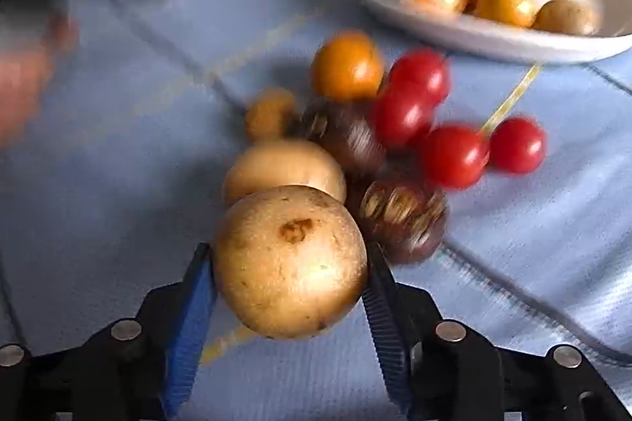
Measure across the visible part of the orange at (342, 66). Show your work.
Actual span ≈ 3.7 cm
Opposite edges: (311, 66), (383, 66)
Span in pixels = 383 − 311 = 72 px
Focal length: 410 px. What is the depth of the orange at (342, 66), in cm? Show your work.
Depth = focal length × actual span ÷ span in pixels = 410 × 3.7 ÷ 72 = 21.1 cm
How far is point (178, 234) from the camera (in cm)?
17.5
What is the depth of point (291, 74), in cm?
24.4
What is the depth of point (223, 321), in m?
0.14
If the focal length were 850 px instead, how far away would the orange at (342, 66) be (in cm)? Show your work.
Depth = focal length × actual span ÷ span in pixels = 850 × 3.7 ÷ 72 = 43.7 cm
